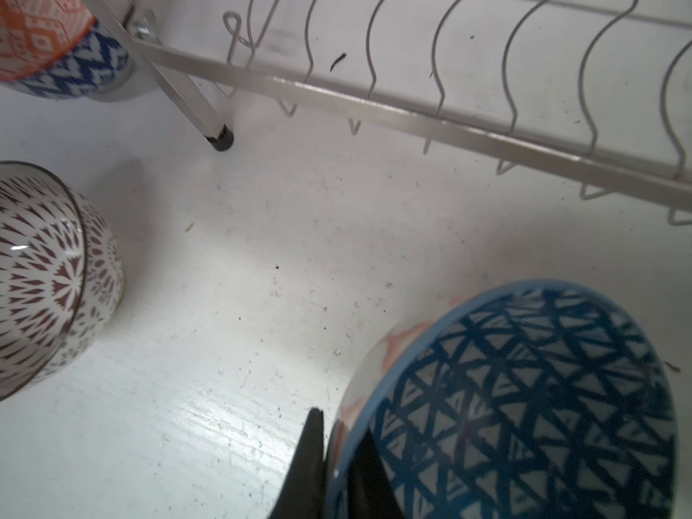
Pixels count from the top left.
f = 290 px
Query: What distance is the spot at pixel (553, 210) from the camera at? Reply in plain English.
Result: The spot at pixel (553, 210) appears at a camera distance of 17.5 centimetres.
Query: Measure the straight-line distance from the spot at pixel (126, 444) to the spot at pixel (265, 352). Reply in plain English.
Result: The estimated distance from the spot at pixel (265, 352) to the spot at pixel (126, 444) is 10.2 centimetres.
Query: What is the depth value of the spot at pixel (126, 444)? Reply in plain English.
Result: In this image, the depth of the spot at pixel (126, 444) is roughly 17.7 centimetres.
Query: Estimate the distance from the camera to the spot at pixel (24, 132). Reply in plain English.
Result: From the lens, the spot at pixel (24, 132) is about 21.7 centimetres away.
Query: Find the depth of the spot at pixel (343, 358). Reply in plain English.
Result: In camera coordinates, the spot at pixel (343, 358) has a depth of 17.3 centimetres.
Query: What is the distance between the camera and the spot at pixel (590, 476)? Reply in plain English.
Result: Looking through the camera, the spot at pixel (590, 476) is about 11.3 centimetres away.
Query: Say whether the spot at pixel (189, 321) is located less than 7.4 centimetres from the camera that shot this.
Result: no
Query: depth of the spot at pixel (265, 352)
Reply in plain English.
Result: The camera sees the spot at pixel (265, 352) at a depth of 17.7 centimetres.
